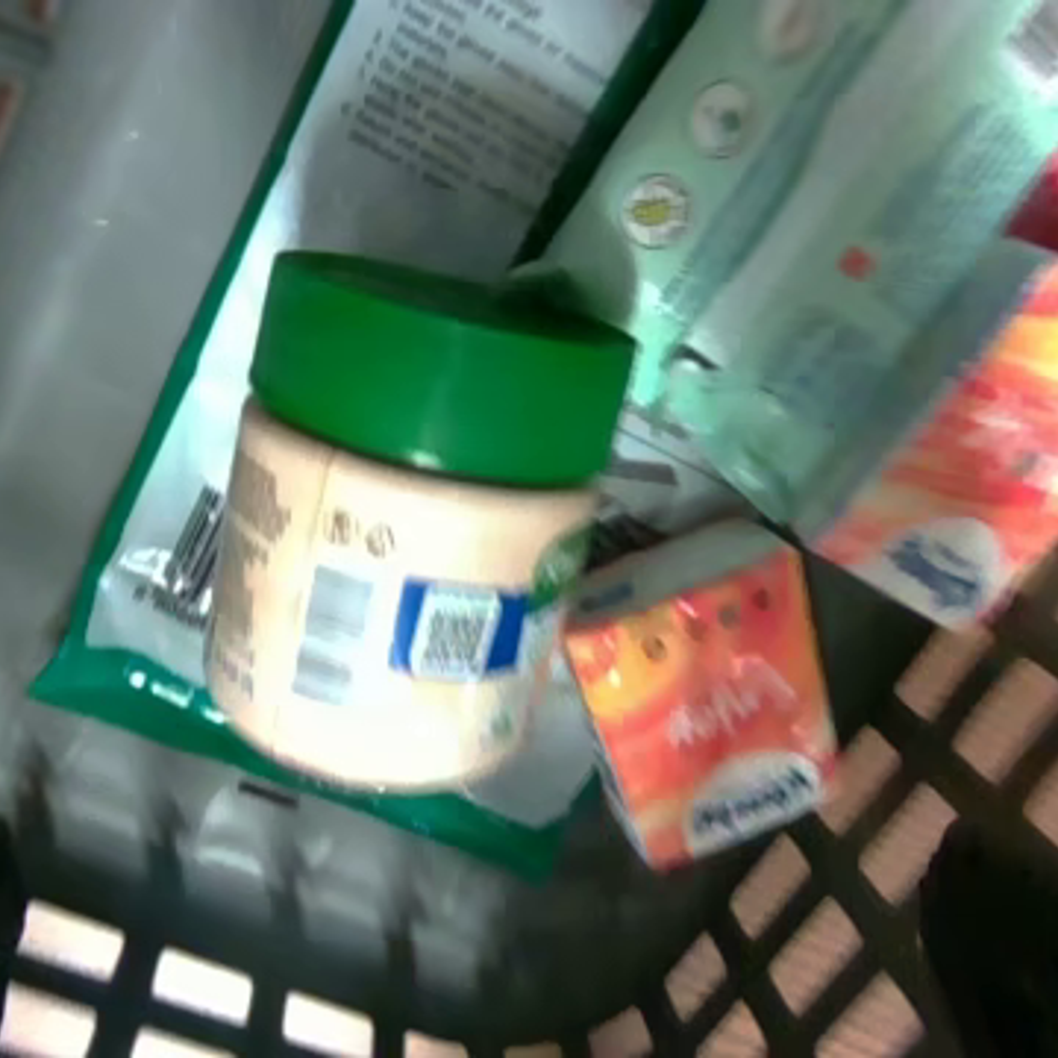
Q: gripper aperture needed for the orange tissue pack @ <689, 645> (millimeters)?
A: Something like 52 mm.
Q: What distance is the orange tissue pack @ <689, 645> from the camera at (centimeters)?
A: Maybe 20.2 cm.
